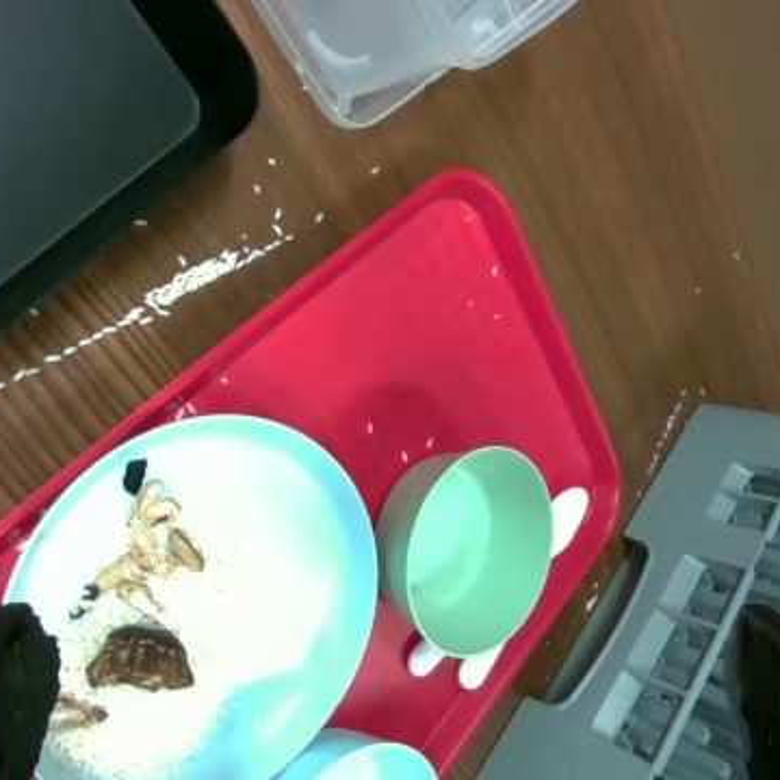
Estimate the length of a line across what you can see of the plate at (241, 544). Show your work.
Real size ~ 17.5 cm
Edge pixels: (7, 596), (375, 596)
Size in pixels = 375 - 7 = 368 px
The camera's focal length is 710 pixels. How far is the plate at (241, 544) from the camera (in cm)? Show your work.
Depth = focal length * real size / size in pixels = 710 * 17.5 / 368 = 33.8 cm
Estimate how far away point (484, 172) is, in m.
0.445
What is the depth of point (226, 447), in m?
0.331
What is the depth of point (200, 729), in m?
0.331
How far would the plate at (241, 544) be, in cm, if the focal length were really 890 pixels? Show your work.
Depth = focal length * real size / size in pixels = 890 * 17.5 / 368 = 42.3 cm
